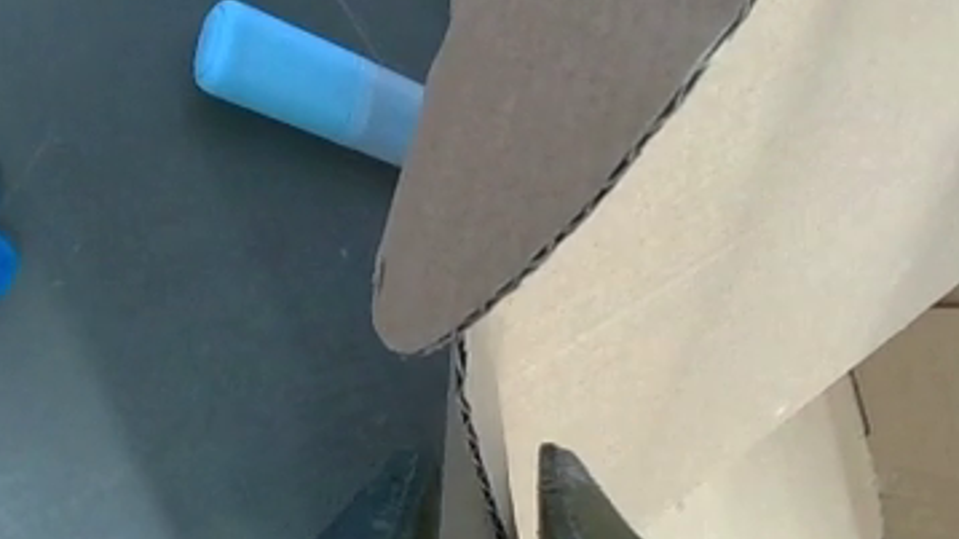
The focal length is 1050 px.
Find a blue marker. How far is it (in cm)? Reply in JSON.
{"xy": [266, 68], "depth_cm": 25.9}
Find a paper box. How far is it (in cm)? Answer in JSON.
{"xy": [796, 63], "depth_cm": 19.3}
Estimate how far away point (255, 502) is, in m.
0.282
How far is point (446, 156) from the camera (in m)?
0.107
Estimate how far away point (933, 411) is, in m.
0.407
